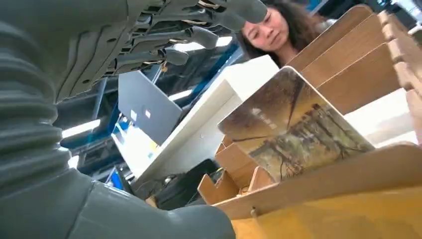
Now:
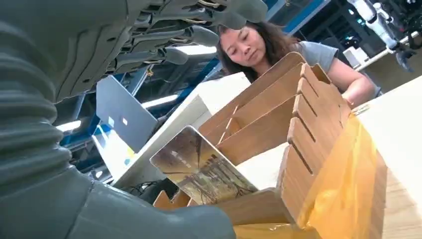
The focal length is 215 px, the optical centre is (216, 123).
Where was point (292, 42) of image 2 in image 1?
[319, 21]
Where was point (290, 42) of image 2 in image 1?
[317, 21]
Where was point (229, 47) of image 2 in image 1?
[250, 31]
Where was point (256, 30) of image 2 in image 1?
[278, 11]
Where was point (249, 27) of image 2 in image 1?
[271, 8]
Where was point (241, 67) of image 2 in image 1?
[263, 52]
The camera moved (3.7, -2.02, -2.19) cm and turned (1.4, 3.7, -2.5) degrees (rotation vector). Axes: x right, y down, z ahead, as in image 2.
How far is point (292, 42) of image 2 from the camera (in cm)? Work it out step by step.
Match in image 1: (319, 21)
Lens distortion: small
With the camera's turn undone = (319, 21) rotated by (-1.4, -3.7, 2.5) degrees = (305, 34)
Parallax in x = 305 - 292 = 13 px
Pixels from centre = 305 - 216 = 89 px
Depth = (focal length * move right - pixels from centre * move ahead) / parallax = (215 * 3.7 - 89 * (-2.19)) / 13 = (795.5 - (-194.91)) / 13 = 990.41 / 13 = 76.2 cm
